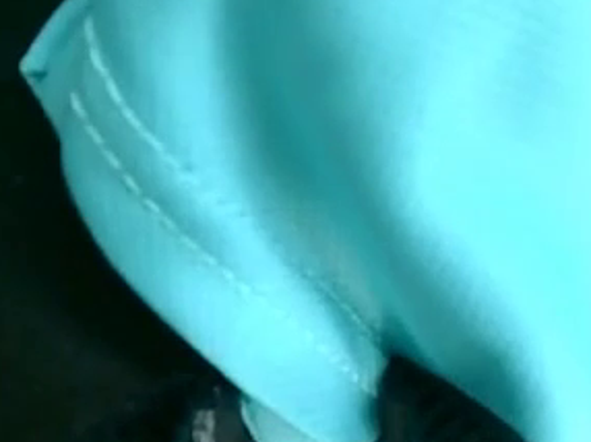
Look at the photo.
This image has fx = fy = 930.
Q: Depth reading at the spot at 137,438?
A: 10.9 cm
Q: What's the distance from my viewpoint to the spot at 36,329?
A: 13.5 cm
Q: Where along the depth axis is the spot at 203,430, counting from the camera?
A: 11.7 cm
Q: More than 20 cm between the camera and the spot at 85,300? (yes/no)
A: no
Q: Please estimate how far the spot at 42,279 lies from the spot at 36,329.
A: 0.8 cm
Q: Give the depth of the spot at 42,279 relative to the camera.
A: 13.2 cm
